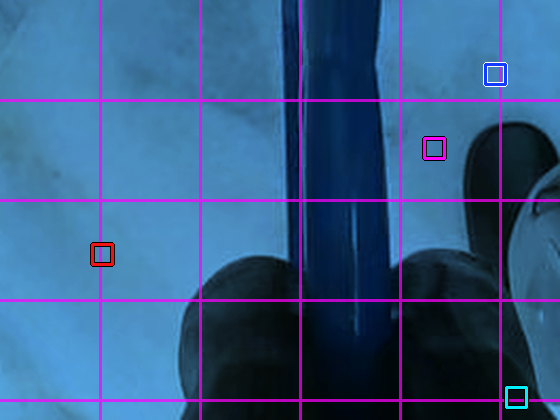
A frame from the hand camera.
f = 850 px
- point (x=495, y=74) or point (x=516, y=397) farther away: point (x=495, y=74)
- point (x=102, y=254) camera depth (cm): 62
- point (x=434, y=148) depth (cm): 59
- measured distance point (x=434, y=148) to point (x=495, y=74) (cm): 6
